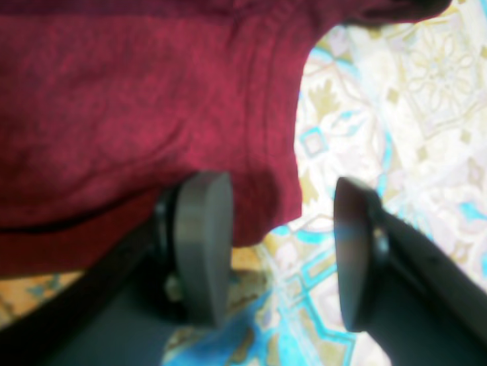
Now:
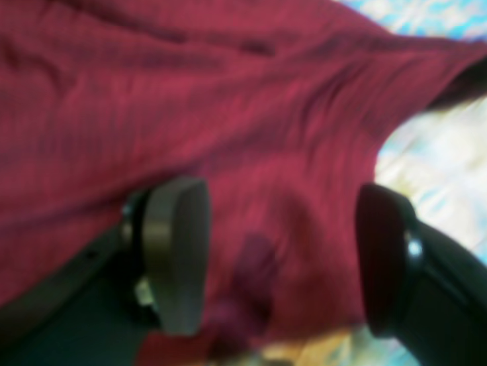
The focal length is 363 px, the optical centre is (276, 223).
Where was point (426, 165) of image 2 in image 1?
[352, 81]
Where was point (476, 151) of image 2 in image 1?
[399, 81]
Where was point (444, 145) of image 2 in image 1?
[373, 66]
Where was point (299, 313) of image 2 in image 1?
hidden
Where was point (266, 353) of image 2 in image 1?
hidden
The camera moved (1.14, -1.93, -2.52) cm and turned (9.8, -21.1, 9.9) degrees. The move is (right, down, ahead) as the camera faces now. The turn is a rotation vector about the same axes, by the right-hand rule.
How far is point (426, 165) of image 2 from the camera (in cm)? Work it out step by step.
Match in image 1: (352, 81)
Lens distortion: small
With the camera's turn undone = (352, 81) rotated by (-9.8, 21.1, -9.9) degrees = (476, 110)
Parallax in y = 110 - 165 = -55 px
Pixels from centre = 110 - 223 = -113 px
Depth = (focal length * move down - pixels from centre * move ahead) / parallax = (363 * (-1.93) - (-113) * (-2.52)) / (-55) = (-700.59 - 284.76) / (-55) = -985.35 / (-55) = 17.9 cm
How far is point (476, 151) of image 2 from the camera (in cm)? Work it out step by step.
Match in image 1: (399, 81)
Lens distortion: small
With the camera's turn undone = (399, 81) rotated by (-9.8, 21.1, -9.9) degrees = (535, 94)
Parallax in x = 535 - 476 = 59 px
Pixels from centre = 535 - 276 = 259 px
Depth = (focal length * move right - pixels from centre * move ahead) / parallax = (363 * 1.14 - 259 * (-2.52)) / 59 = (413.82 - (-652.68)) / 59 = 1066.5 / 59 = 18.1 cm
